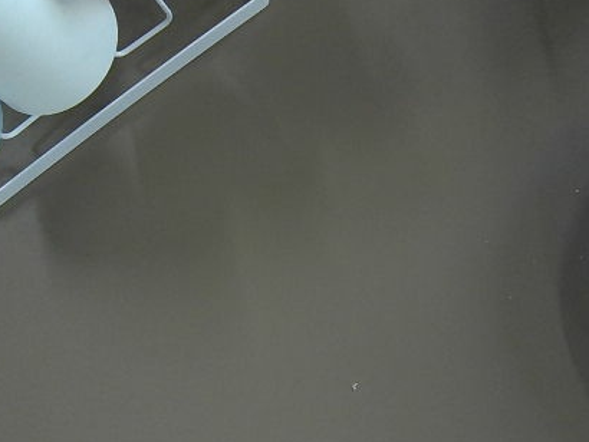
camera depth of the point at 130,160 = 429mm
depth reading for the point at 448,161 = 397mm
the point at 213,82 depth value = 429mm
the point at 431,254 distance from lens = 390mm
the point at 61,121 → the point at 108,339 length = 143mm
depth at the point at 61,121 = 440mm
